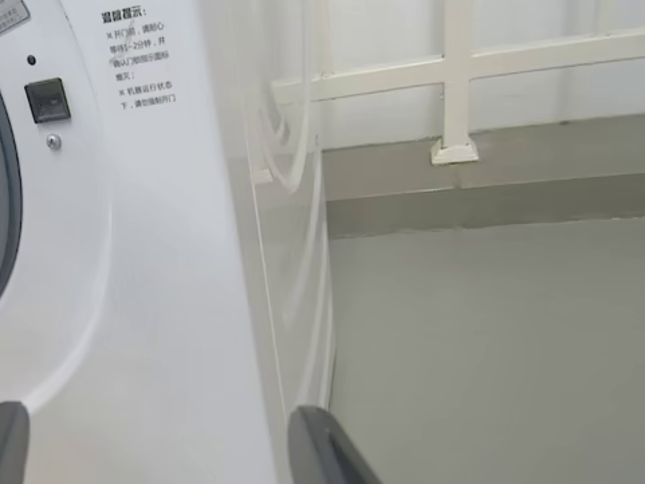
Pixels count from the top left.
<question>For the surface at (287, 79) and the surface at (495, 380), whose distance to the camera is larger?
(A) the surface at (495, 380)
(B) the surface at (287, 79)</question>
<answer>A</answer>
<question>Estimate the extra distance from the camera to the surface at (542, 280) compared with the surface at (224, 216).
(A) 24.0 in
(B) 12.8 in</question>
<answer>A</answer>
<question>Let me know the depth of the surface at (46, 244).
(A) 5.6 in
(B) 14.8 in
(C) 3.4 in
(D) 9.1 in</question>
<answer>B</answer>
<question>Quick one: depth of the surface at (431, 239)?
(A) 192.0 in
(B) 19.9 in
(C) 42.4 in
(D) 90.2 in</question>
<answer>C</answer>
